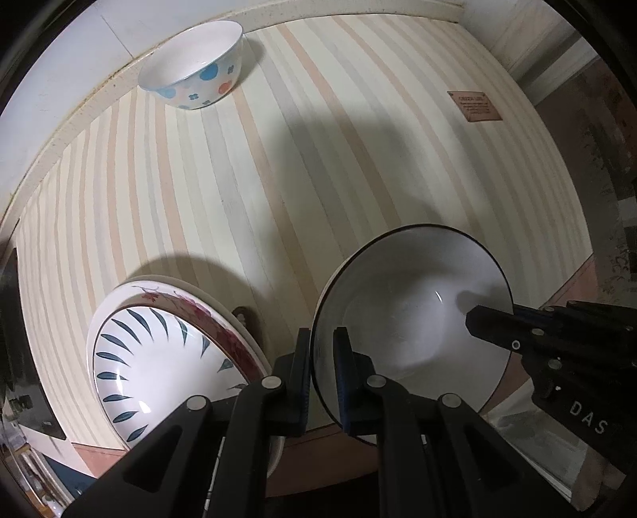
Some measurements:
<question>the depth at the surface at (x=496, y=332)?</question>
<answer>Somewhere near 101 mm.</answer>
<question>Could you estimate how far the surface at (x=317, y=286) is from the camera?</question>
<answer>I'd say 191 mm.</answer>
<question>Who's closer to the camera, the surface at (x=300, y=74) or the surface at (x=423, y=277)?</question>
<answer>The closer one is the surface at (x=423, y=277).</answer>
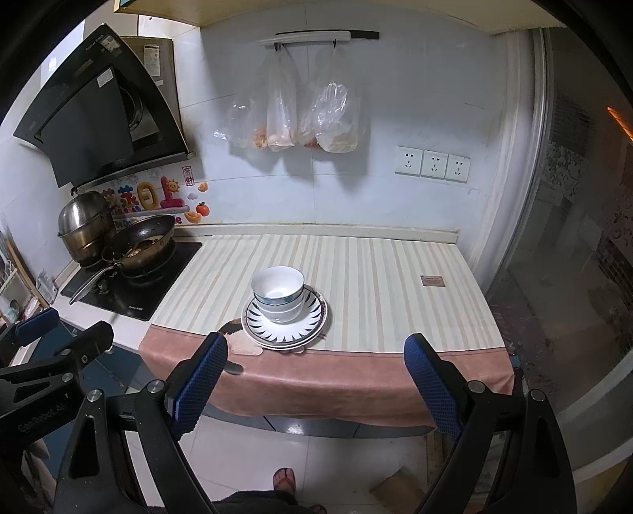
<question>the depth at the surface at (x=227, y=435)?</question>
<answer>Somewhere near 1020 mm.</answer>
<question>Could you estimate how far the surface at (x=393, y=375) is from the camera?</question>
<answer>I'd say 489 mm.</answer>
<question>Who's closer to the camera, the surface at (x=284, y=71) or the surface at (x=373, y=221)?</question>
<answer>The closer one is the surface at (x=284, y=71).</answer>
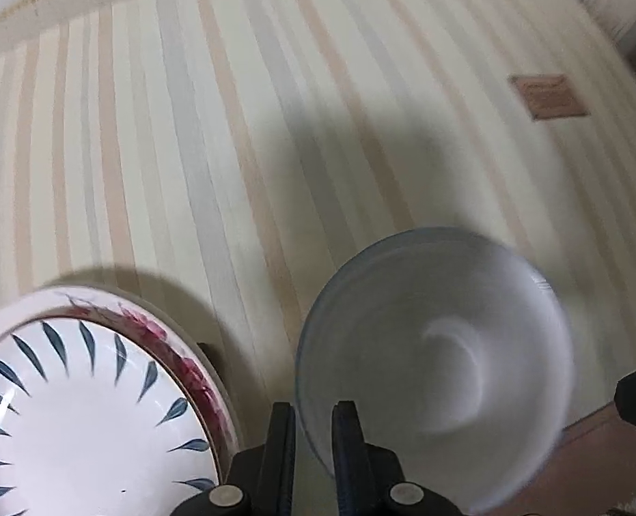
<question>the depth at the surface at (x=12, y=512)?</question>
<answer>Somewhere near 177 mm.</answer>
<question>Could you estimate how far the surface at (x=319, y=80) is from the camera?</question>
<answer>I'd say 301 mm.</answer>
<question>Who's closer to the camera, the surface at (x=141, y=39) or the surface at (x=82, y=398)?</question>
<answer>The closer one is the surface at (x=82, y=398).</answer>
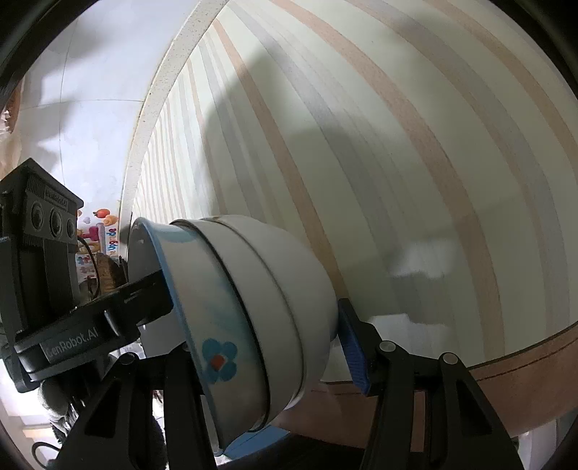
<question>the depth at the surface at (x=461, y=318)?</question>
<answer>Somewhere near 78 mm.</answer>
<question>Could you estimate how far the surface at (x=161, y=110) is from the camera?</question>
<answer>I'd say 317 mm.</answer>
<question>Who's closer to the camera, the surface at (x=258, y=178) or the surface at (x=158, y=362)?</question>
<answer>The closer one is the surface at (x=158, y=362).</answer>
